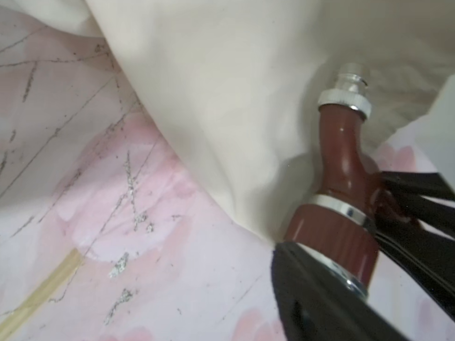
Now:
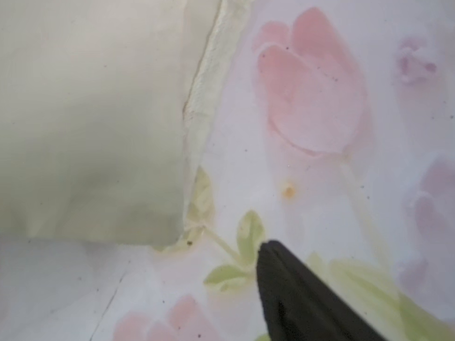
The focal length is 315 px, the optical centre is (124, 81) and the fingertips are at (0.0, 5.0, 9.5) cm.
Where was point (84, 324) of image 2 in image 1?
[223, 304]
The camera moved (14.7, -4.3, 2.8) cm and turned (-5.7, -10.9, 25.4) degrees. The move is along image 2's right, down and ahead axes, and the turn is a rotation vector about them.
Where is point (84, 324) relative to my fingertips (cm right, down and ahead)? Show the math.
Match in image 1: (223, 304)
Lens distortion: small
Corrected for the turn = (223, 304) rotated by (5.7, 10.9, -25.4) degrees = (371, 203)
Shift in x = 371 − 84 = 287 px
Pixels from centre = 371 − 124 = 247 px
Depth = (focal length × move right − pixels from centre × move ahead) ÷ shift = (315 × 14.7 − 247 × 2.8) ÷ 287 = (4630.5 − 691.6) ÷ 287 = 3938.9 ÷ 287 = 13.7 cm
Right of the camera ≈ -1.8 cm
Down from the camera ≈ 9.9 cm
From the fingertips = (right, down, depth) − fingertips = (-1.8, 9.9, 13.7) − (0.0, 5.0, 9.5) = (-1.8, 4.9, 4.2) cm
Would the fingertips close on that exact spot? no
